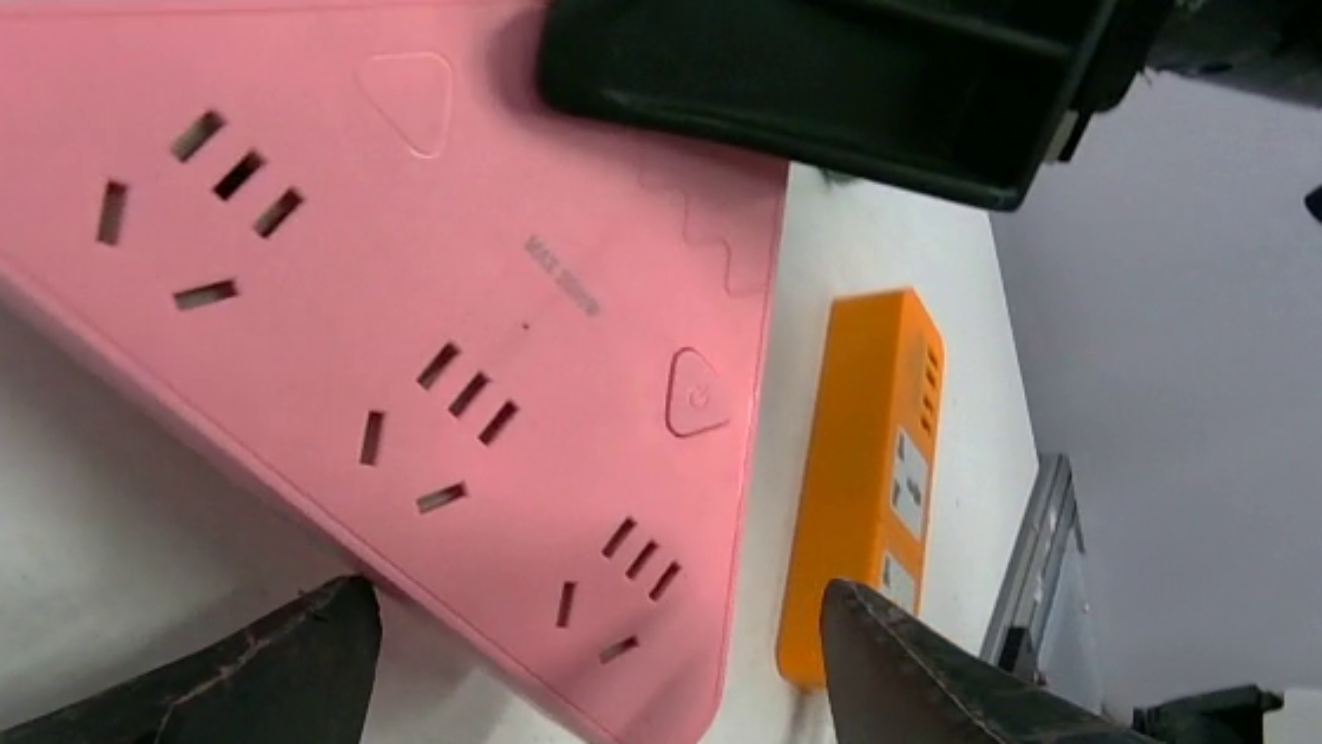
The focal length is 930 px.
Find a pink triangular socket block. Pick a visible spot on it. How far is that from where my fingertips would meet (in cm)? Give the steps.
Where the fingertips would meet: pixel (595, 600), depth ≈ 14.9 cm
Pink triangular socket block: pixel (419, 310), depth ≈ 12.7 cm
Forward = object depth - fingertip depth = 12.7 - 14.9 = -2.2 cm
Right of the fingertips ≈ -2.4 cm
Down from the fingertips ≈ -4.2 cm
Straight-line distance = √(forward² + right² + down²) = √((-2.2)² + (-2.4)² + (-4.2)²) = 5.3 cm
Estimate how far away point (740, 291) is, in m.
0.159
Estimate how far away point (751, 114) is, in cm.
13.9
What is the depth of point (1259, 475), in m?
0.646
